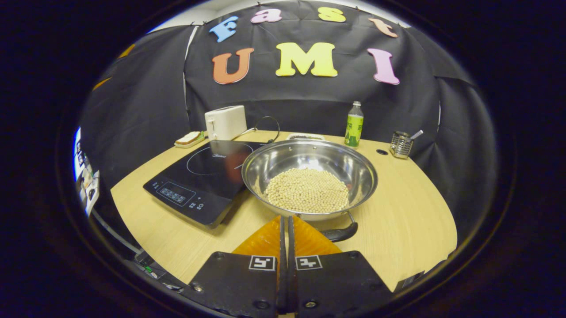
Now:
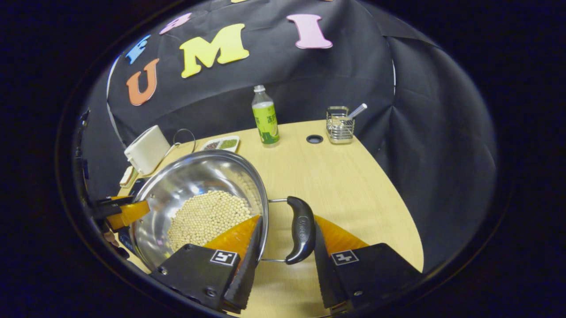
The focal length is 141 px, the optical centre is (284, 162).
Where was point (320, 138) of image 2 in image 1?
[385, 153]
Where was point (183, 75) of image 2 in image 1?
[277, 73]
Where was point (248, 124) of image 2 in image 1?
[323, 131]
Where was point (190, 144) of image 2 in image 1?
[269, 132]
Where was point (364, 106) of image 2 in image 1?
[421, 131]
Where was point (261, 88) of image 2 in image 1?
[358, 104]
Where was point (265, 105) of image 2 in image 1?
[358, 116]
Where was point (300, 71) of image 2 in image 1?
[374, 99]
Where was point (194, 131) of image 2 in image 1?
[271, 125]
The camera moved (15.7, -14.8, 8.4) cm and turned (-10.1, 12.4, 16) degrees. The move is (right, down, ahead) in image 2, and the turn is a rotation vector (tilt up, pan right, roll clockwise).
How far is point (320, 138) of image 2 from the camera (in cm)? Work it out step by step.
Match in image 1: (385, 153)
Lens distortion: too large to triangulate
Depth ≈ 46.3 cm
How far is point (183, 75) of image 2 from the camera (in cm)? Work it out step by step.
Match in image 1: (277, 73)
Lens distortion: too large to triangulate
Depth ≈ 43.5 cm
